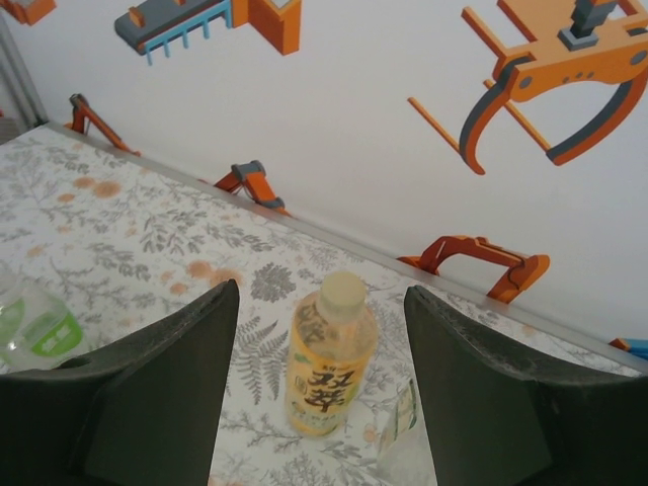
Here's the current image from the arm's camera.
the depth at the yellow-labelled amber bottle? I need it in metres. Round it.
0.26 m
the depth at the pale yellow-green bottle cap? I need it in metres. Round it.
0.25 m
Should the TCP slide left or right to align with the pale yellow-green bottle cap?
right
